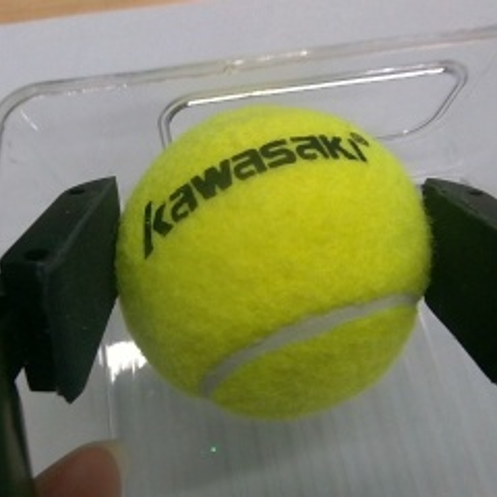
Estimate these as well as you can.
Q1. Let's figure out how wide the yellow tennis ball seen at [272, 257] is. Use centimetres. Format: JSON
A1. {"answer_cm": 5.2}

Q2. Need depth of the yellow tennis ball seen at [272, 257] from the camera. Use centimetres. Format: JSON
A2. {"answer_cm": 6.4}

